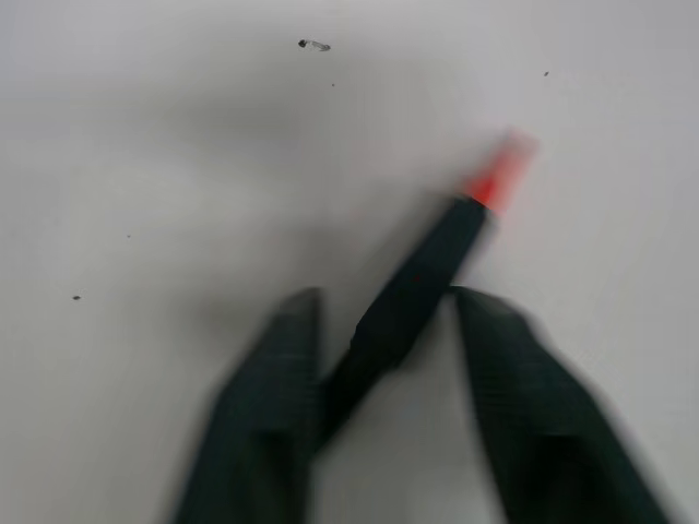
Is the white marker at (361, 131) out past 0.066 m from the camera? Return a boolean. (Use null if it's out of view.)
null
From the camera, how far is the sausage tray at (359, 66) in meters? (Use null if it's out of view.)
null
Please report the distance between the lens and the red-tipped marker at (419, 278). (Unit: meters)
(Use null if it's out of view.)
0.103 m
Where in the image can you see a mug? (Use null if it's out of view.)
null
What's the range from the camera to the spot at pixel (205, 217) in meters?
0.112 m
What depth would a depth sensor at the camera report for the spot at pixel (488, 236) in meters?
0.111 m
